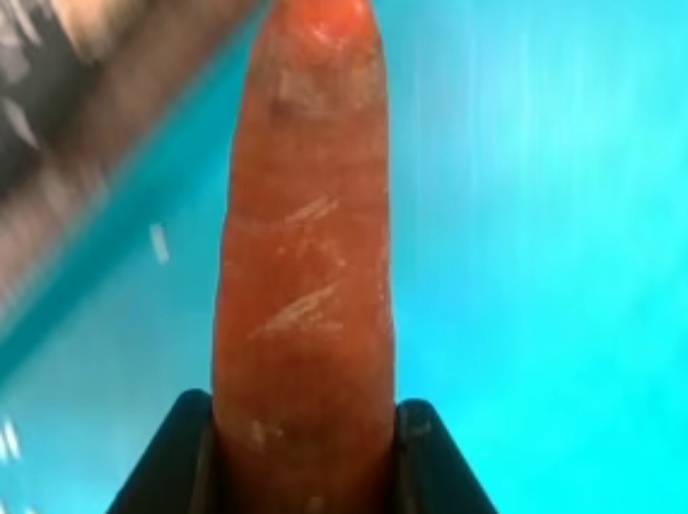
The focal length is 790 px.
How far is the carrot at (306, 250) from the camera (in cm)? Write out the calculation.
Real span ≈ 1.8 cm
Edges: (223, 250), (387, 250)
Span in pixels = 387 - 223 = 164 px
Depth = focal length · real span / span in pixels = 790 · 1.8 / 164 = 8.7 cm
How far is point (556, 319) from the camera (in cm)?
19.5
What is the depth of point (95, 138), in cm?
18.0
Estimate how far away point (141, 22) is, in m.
0.176
